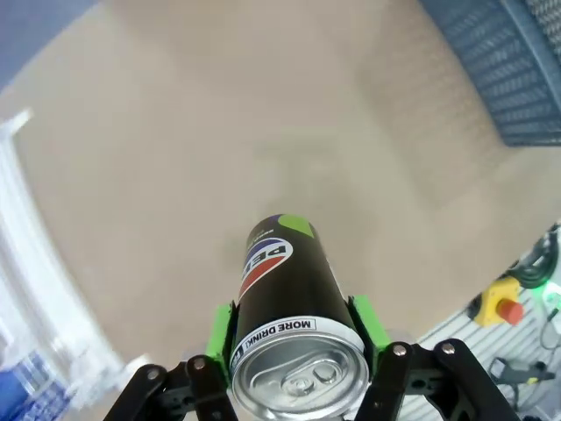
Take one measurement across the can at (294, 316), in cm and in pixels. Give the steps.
Physical span ≈ 4.5 cm
Edge pixels: (238, 323), (348, 311)
Span in pixels = √((348 − 238)² + (323 − 311)²) = 111 px
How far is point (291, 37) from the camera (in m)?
0.315
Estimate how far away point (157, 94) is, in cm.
31.5
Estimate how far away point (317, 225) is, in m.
0.336
